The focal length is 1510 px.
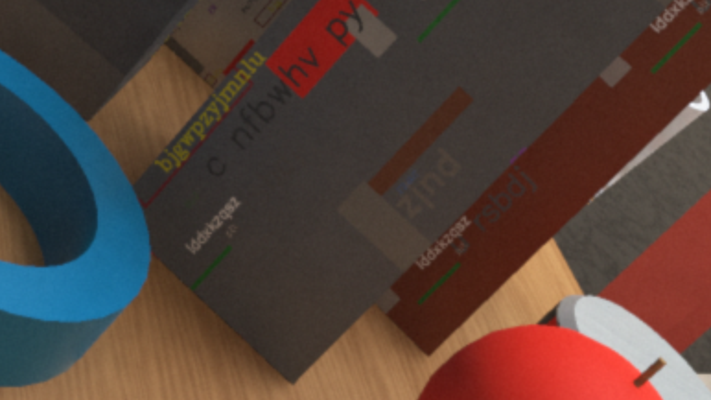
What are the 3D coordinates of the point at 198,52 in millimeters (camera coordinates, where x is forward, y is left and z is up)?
(548, 58, 54)

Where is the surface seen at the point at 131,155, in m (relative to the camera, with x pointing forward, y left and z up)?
(0.473, 0.071, 0.014)

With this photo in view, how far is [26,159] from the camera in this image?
405 mm

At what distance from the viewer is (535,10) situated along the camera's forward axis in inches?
15.36

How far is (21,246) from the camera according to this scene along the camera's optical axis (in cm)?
39.6

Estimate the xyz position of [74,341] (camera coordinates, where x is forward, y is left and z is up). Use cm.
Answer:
(35.4, 6.6, -3.3)

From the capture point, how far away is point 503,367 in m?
0.41

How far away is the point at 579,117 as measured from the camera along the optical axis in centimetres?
47.8

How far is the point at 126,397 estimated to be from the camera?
381mm

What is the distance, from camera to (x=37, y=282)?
1.133 feet

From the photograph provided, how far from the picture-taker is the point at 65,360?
1.181 feet

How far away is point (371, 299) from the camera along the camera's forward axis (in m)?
0.42
